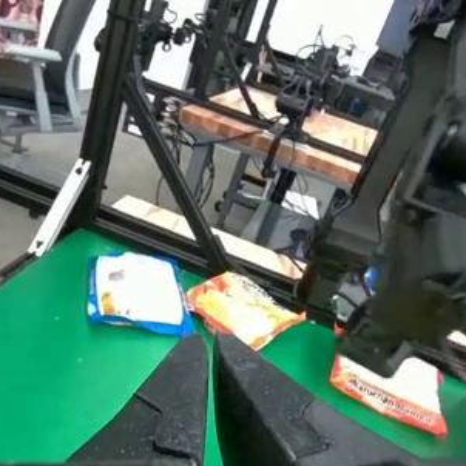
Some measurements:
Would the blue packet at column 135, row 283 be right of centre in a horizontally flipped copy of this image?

yes

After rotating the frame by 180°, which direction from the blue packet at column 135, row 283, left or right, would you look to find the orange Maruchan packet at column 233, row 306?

left

